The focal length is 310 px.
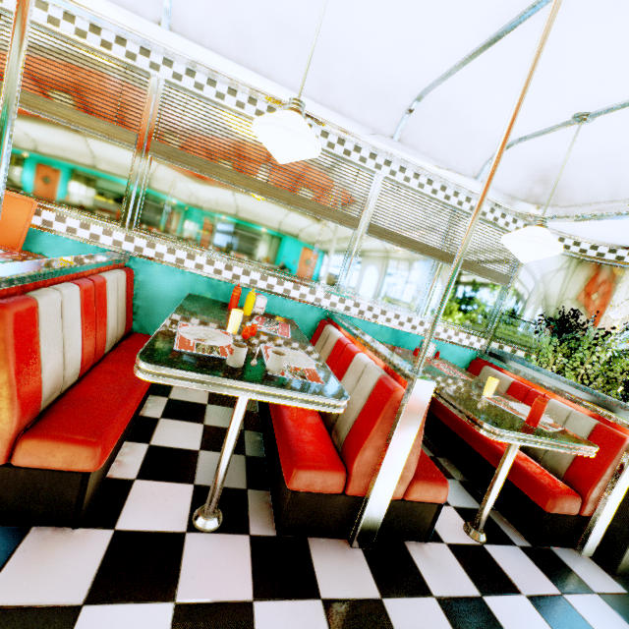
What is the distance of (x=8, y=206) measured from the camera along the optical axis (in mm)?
2361

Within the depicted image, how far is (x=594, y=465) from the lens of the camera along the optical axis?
7.89 feet

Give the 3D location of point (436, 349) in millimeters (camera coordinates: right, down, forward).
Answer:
(1432, 408, 3680)

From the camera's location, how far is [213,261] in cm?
286

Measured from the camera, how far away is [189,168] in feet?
8.60

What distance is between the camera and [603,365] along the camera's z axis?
2.97 m

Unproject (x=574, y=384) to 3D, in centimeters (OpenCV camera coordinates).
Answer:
(238, 64, 288)

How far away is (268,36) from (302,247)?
5.31 ft

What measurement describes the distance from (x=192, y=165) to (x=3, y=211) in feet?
4.64

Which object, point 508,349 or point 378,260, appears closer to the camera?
point 378,260

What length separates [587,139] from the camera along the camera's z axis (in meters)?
2.54

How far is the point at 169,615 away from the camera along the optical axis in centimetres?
126

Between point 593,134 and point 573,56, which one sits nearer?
point 573,56

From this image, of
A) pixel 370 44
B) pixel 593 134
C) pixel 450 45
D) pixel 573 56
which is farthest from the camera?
pixel 593 134

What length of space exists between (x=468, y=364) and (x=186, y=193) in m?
3.60

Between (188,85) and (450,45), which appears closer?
(450,45)

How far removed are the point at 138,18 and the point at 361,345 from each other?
9.39 ft

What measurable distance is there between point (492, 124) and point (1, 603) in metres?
4.13

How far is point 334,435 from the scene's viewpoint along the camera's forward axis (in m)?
2.09

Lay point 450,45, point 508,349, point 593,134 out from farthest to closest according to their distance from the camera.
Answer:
point 508,349, point 593,134, point 450,45

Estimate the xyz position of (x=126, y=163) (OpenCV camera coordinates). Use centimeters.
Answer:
(-153, -123, 256)

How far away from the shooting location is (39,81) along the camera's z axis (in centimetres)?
232

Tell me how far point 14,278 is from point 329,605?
6.59 feet
